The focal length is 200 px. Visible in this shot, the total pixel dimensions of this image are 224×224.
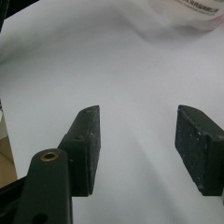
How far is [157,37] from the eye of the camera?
254 millimetres

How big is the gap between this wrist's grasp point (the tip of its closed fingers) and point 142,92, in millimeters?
110

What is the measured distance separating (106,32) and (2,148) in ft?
0.738

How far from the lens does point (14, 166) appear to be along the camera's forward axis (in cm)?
24.2

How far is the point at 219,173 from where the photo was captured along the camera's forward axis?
72 millimetres

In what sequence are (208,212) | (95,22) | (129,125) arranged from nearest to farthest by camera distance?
(208,212) < (129,125) < (95,22)

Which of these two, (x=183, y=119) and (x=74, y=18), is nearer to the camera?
(x=183, y=119)

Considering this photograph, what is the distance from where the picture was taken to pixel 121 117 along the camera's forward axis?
0.684 ft

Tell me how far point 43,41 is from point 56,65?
7.0 cm

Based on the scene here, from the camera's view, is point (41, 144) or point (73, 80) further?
point (73, 80)

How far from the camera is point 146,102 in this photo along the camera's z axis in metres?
0.209

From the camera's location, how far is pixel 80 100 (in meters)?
0.239

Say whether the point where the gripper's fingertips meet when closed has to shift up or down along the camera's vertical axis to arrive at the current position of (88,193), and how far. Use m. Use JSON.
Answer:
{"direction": "down", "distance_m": 0.025}

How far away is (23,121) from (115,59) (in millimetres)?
135

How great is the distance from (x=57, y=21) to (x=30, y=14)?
7.9 centimetres

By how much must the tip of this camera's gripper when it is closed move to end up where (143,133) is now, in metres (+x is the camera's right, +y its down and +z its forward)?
(0.015, 0.014, 0.079)

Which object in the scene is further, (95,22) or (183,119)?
(95,22)

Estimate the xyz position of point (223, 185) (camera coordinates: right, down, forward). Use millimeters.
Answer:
(40, 26, 70)

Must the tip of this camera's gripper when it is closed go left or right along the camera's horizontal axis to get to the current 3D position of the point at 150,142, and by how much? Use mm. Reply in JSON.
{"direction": "right", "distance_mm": 21}

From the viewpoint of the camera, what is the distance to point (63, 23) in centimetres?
33.5

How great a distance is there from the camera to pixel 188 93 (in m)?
0.198

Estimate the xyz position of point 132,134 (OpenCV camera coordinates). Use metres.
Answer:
(0.020, 0.022, 0.194)

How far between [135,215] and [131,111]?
0.096 metres

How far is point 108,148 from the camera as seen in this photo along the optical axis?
0.195 metres

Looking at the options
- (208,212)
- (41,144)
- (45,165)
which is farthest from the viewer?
(41,144)

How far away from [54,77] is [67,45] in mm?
61

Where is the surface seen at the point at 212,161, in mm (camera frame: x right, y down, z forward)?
(36, 18, 71)
